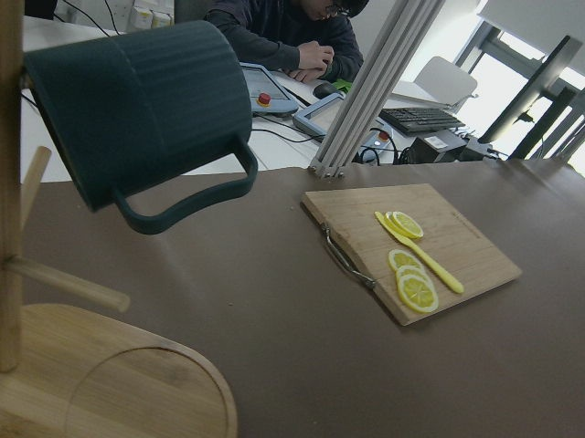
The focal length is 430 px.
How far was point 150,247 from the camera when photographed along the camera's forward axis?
461 mm

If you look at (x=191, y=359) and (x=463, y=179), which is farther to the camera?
(x=463, y=179)

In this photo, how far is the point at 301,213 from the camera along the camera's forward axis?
2.033 ft

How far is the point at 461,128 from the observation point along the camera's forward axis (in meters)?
1.61

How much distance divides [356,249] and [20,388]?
0.40 meters

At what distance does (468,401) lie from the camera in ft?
1.56

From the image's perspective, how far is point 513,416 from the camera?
485 mm

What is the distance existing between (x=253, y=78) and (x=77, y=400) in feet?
3.13

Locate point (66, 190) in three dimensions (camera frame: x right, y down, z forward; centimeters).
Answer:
(-25.2, -3.5, 47.2)

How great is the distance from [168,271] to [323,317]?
0.584 ft

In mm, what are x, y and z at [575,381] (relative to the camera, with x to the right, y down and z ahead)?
(386, 220, 578)

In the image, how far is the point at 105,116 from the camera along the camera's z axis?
0.620 ft

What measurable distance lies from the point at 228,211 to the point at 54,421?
0.31 m

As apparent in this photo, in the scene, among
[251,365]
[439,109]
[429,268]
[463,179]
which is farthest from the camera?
[439,109]

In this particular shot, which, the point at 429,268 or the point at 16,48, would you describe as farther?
the point at 429,268

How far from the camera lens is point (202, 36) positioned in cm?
21.8

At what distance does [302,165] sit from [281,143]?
8.1cm

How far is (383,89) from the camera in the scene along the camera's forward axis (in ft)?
2.06

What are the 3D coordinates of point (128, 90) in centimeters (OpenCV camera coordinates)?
(-7.5, -6.0, 19.4)

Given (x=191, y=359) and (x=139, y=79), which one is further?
(x=191, y=359)

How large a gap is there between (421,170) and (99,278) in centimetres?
70.9

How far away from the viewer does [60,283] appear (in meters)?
0.23

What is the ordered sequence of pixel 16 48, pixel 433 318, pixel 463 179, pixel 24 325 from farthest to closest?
pixel 463 179
pixel 433 318
pixel 24 325
pixel 16 48
